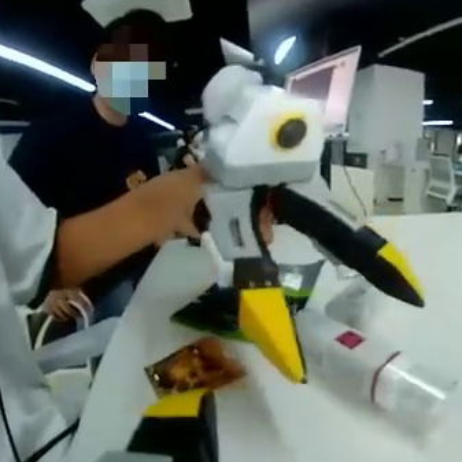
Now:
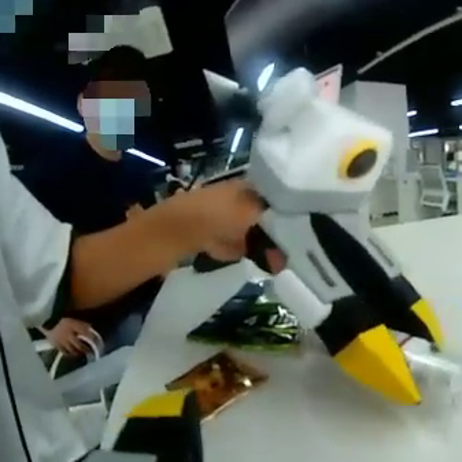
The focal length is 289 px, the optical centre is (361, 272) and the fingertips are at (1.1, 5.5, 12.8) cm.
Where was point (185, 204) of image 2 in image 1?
[164, 182]
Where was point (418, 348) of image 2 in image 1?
[406, 365]
